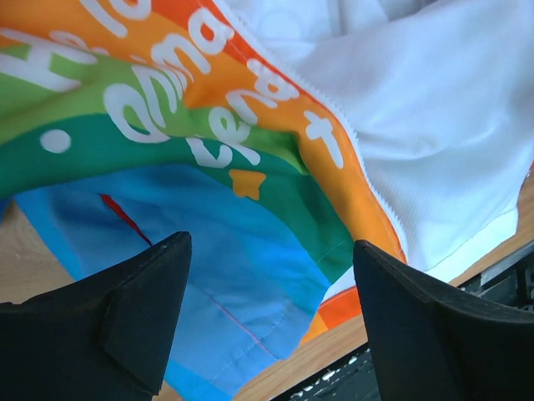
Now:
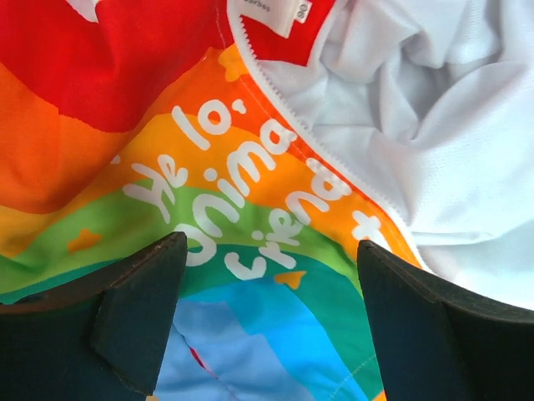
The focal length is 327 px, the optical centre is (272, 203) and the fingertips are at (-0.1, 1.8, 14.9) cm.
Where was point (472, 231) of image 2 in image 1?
[415, 145]
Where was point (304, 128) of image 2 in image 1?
[243, 24]
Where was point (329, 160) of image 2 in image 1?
[274, 62]
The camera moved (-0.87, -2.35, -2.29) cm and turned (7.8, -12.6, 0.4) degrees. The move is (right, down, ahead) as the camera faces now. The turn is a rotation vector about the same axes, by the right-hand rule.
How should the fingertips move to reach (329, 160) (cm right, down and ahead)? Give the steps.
Match in image 1: (274, 62)
Lens distortion: small
With the camera's turn undone = (274, 62) rotated by (-7.8, 12.6, -0.4) degrees = (345, 109)
Disparity in y = 109 - 160 = -51 px
Pixels from centre = 109 - 203 = -94 px
Depth = (focal length * move down - pixels from centre * move ahead) / disparity = (327 * (-2.35) - (-94) * (-2.29)) / (-51) = (-768.45 - 215.26) / (-51) = -983.71 / (-51) = 19.3 cm
Right of the camera = (x - centre x) * depth / focal length = (329 - 272) * 19.3 / 327 = 3.4 cm
Down from the camera = (y - centre y) * depth / focal length = (160 - 203) * 19.3 / 327 = -2.5 cm
From the fingertips = (right, down, depth) - fingertips = (3.4, -2.5, 19.3) - (-0.1, 1.8, 14.9) = (3.5, -4.3, 4.4) cm
Is that point where the fingertips would close? no
